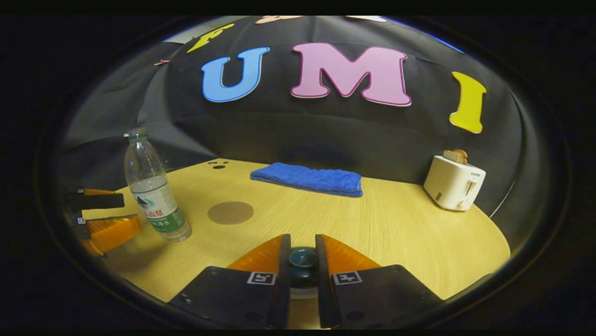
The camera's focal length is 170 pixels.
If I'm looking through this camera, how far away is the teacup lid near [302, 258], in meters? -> 0.106m, roughly.
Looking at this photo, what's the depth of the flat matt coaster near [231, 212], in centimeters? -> Depth: 30.5cm.
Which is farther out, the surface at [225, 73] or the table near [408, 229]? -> I think the surface at [225, 73].
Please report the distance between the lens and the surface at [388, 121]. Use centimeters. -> Approximately 47.1cm.
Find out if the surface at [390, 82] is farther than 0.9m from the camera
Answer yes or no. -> No.
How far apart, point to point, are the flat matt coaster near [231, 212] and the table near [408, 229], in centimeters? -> Somewhere around 35.3cm.
